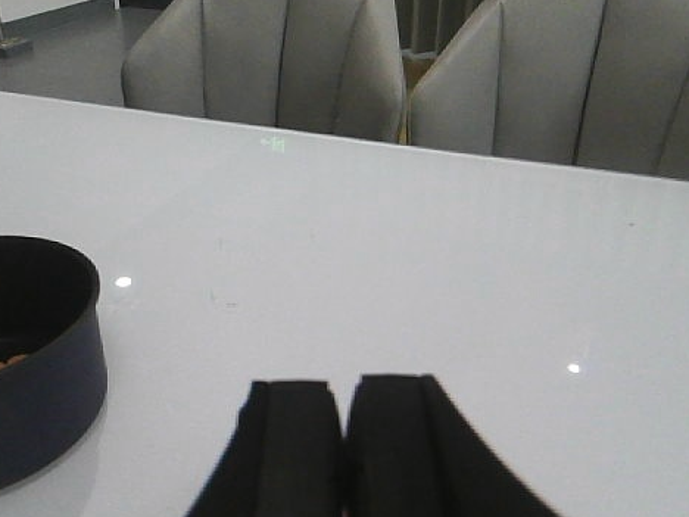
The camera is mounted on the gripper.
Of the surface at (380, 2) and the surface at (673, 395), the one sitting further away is the surface at (380, 2).
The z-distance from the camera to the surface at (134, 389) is 49.3 centimeters.
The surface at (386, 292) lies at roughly 60.5 centimeters from the camera.
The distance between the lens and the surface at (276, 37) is 120.4 centimeters.
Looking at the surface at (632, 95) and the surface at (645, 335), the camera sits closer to the surface at (645, 335).
